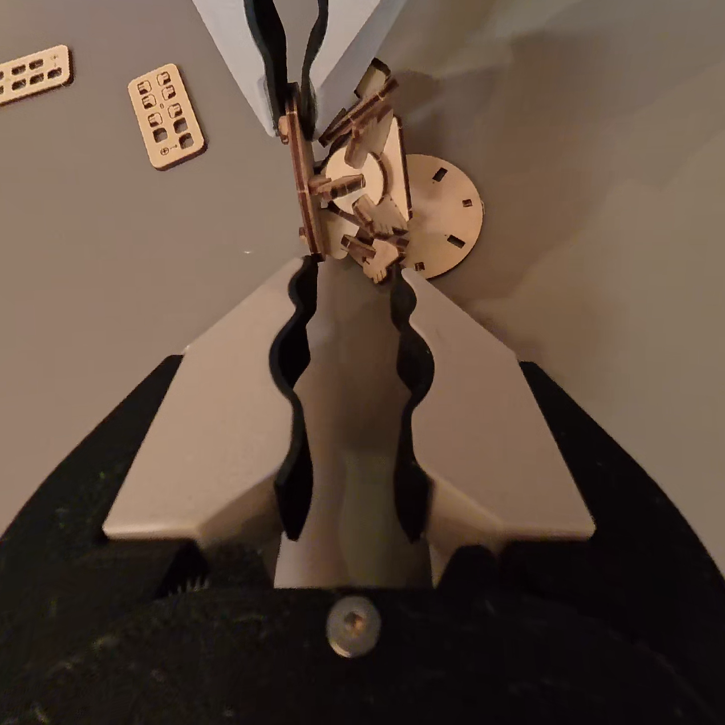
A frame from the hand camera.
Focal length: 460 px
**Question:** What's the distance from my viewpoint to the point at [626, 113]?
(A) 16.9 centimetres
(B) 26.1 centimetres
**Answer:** A

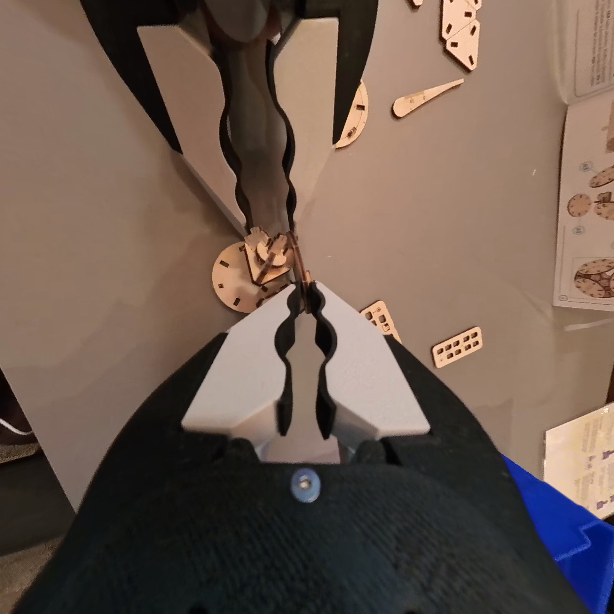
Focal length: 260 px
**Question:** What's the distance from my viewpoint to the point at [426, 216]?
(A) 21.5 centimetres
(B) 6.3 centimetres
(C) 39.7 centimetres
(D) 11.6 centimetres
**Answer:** A

